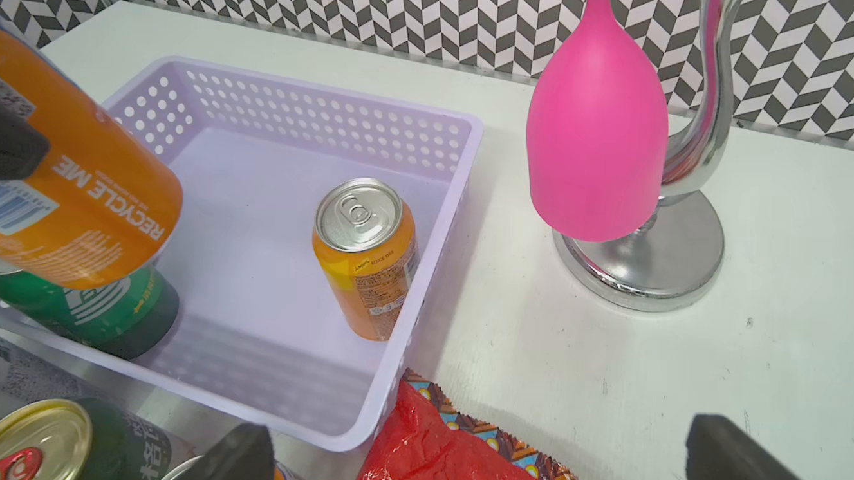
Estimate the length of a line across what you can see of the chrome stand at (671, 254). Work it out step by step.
True size ≈ 13.0 cm
Edge pixels: (579, 280), (723, 240)
Apparent size = √((723 - 579)² + (280 - 240)²) = 149 px
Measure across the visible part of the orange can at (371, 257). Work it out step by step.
True size ≈ 6.0 cm
Edge pixels: (328, 279), (415, 237)
Apparent size = √((415 - 328)² + (279 - 237)²) = 97 px
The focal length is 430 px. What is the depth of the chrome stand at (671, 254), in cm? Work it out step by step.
Distance = focal length · true size / apparent size = 430 · 13.0 / 149 = 37.5 cm
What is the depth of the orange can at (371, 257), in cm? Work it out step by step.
Distance = focal length · true size / apparent size = 430 · 6.0 / 97 = 26.6 cm
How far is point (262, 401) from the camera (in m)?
0.30
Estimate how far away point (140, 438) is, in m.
0.22
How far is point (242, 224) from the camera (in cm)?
39.1
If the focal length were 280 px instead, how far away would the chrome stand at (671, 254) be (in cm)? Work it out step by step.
Distance = focal length · true size / apparent size = 280 · 13.0 / 149 = 24.4 cm
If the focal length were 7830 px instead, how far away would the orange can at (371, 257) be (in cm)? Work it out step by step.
Distance = focal length · true size / apparent size = 7830 · 6.0 / 97 = 484.3 cm
